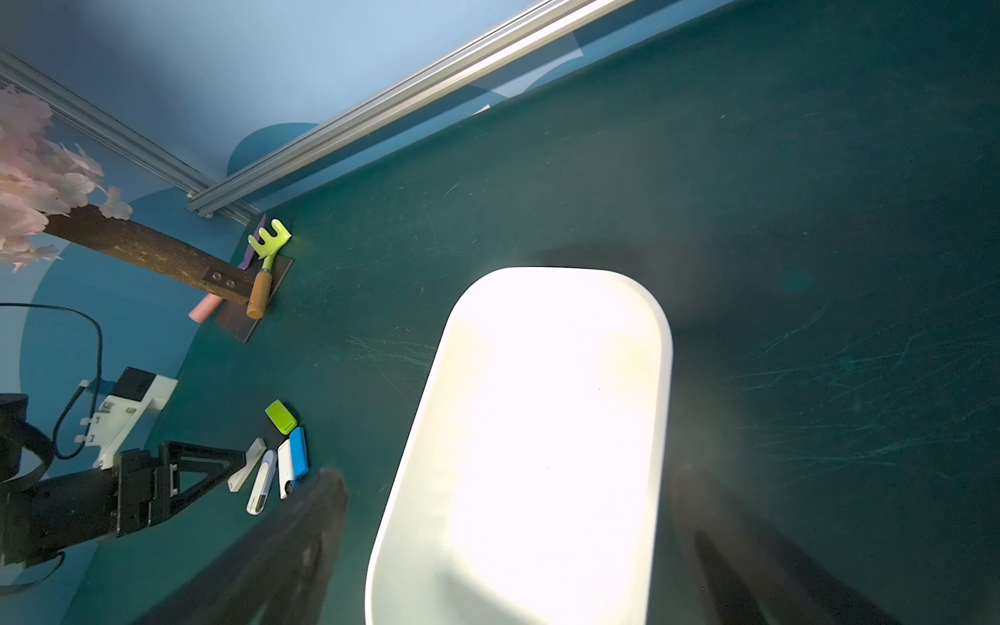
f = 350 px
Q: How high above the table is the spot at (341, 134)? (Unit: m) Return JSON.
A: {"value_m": 0.059}
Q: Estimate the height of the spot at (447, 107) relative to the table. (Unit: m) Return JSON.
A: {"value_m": 0.018}
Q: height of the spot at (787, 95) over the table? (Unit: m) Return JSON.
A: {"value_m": 0.000}
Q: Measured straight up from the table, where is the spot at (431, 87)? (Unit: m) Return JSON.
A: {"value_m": 0.063}
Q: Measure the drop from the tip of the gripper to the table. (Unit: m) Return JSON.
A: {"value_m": 0.177}
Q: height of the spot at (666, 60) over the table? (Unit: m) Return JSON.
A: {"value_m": 0.000}
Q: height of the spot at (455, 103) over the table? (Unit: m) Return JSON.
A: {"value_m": 0.017}
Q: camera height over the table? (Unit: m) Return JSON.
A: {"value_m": 0.273}
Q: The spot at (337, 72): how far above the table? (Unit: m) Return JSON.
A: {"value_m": 0.119}
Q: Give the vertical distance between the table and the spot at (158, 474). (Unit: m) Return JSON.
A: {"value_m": 0.099}
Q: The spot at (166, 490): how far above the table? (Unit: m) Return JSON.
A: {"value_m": 0.089}
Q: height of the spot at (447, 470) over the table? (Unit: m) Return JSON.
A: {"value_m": 0.023}
